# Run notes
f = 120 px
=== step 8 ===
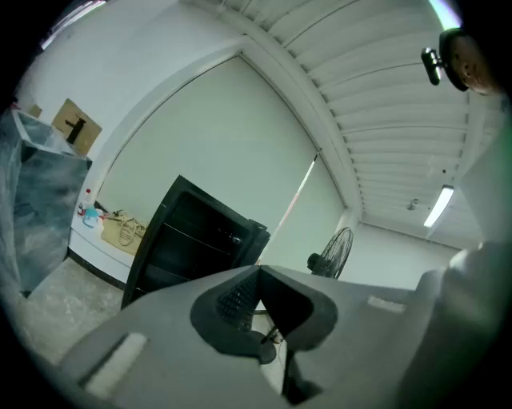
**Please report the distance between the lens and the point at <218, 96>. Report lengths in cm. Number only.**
83.6

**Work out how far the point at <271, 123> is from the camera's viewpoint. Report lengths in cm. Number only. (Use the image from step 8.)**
115.3

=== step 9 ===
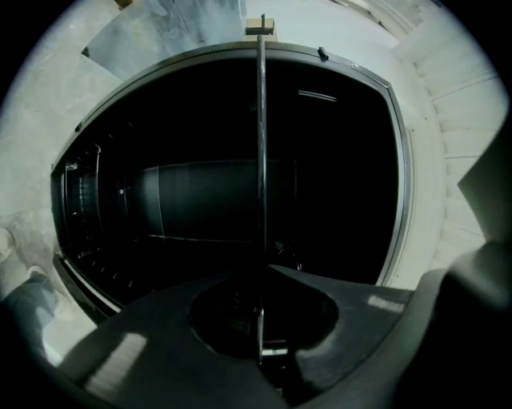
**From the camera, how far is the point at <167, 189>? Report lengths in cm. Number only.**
37.0

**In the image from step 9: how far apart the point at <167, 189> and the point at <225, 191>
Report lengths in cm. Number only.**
22.0

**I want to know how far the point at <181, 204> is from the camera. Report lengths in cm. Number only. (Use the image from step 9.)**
37.6

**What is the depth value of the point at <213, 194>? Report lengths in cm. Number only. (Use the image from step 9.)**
37.0

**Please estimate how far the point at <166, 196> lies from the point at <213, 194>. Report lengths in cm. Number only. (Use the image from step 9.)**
18.3

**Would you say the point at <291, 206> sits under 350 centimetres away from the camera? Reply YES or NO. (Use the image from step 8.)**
YES

